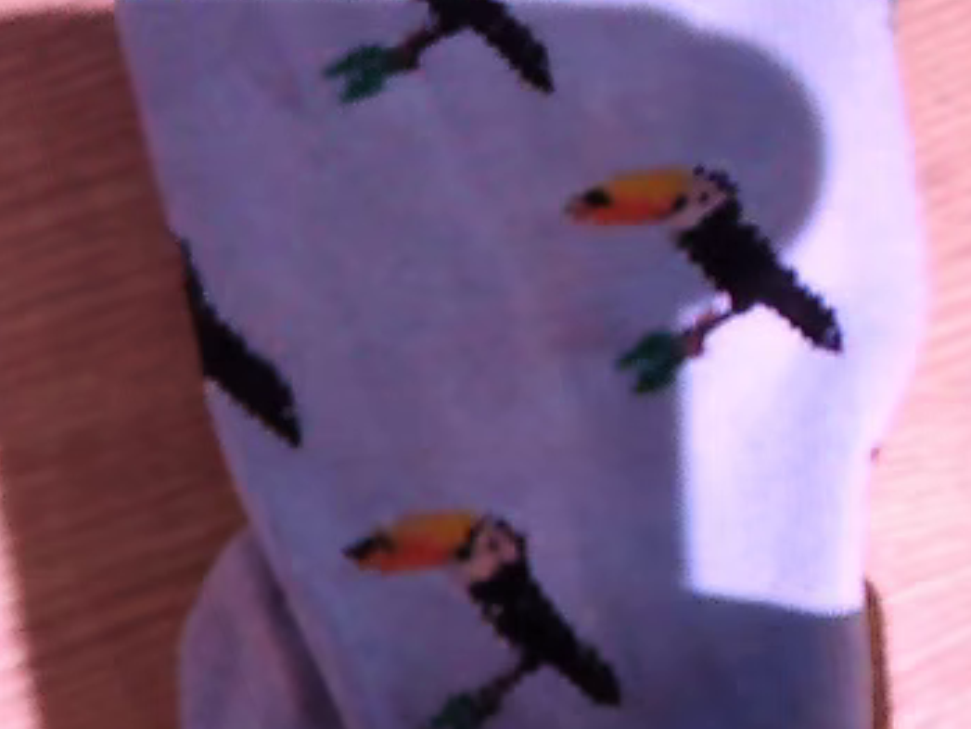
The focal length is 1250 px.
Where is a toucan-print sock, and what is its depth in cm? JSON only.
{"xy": [532, 159], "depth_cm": 12.8}
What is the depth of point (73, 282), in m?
0.137
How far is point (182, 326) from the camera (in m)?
0.137
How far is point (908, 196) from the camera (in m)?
0.131
